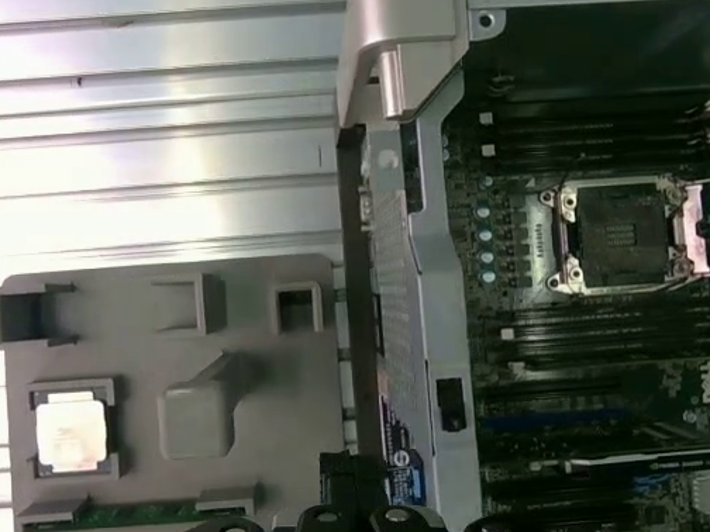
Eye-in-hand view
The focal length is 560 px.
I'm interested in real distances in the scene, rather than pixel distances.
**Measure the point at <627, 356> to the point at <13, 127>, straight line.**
43.5 cm

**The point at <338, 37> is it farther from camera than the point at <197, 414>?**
Yes

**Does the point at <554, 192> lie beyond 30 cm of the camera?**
Yes

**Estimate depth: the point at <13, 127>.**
36.0 cm

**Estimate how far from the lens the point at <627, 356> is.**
37.1 cm

